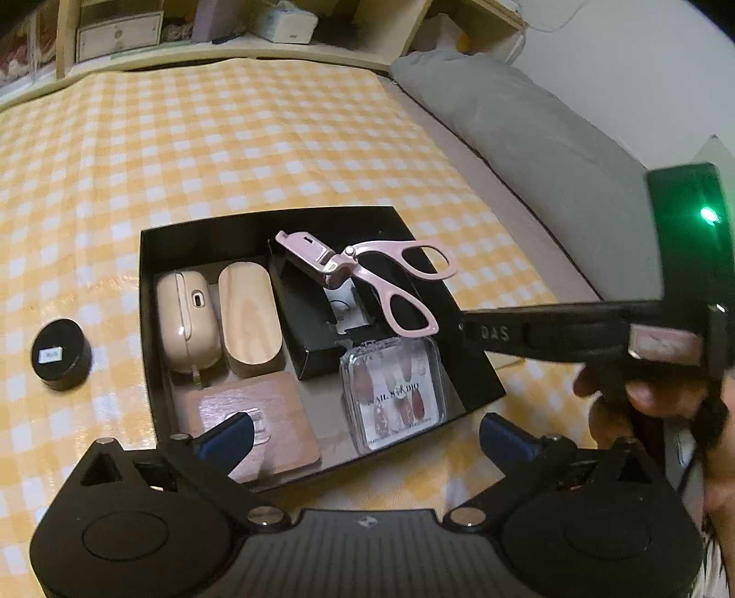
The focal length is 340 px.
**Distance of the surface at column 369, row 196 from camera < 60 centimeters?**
yep

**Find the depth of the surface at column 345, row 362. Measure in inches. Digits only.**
8.3

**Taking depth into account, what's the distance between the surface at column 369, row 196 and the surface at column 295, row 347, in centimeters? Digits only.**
22.1

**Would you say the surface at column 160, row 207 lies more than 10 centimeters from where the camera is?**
yep

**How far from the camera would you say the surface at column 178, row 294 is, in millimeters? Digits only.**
196

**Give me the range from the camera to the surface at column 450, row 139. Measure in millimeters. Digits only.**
542

